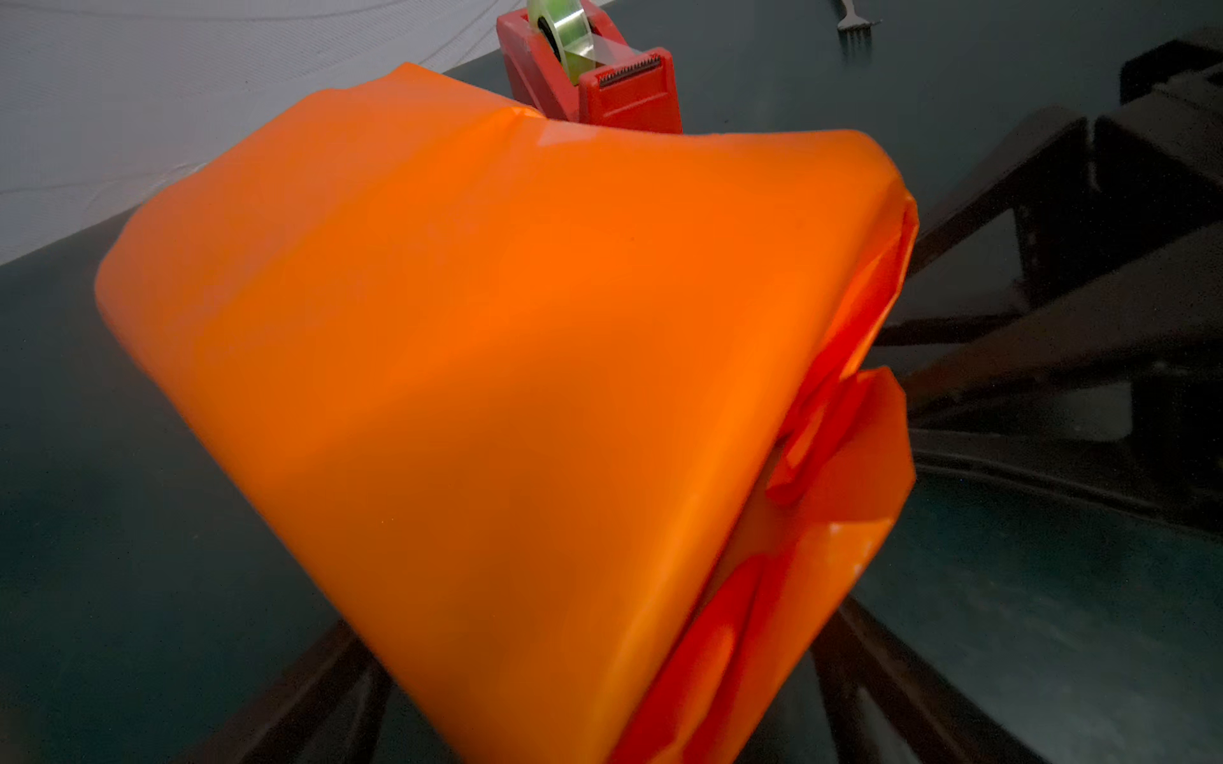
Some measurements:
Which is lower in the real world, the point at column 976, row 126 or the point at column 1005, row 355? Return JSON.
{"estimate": "point at column 976, row 126"}

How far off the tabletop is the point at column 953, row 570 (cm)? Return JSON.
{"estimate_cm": 0.0}

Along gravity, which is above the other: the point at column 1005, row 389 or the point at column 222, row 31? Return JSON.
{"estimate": "point at column 222, row 31"}

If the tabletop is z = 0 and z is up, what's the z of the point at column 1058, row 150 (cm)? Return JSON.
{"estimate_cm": 6.8}

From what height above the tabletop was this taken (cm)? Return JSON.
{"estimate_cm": 13.7}

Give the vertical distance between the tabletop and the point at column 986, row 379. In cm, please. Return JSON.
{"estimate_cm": 5.5}

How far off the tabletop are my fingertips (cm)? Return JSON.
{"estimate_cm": 3.3}

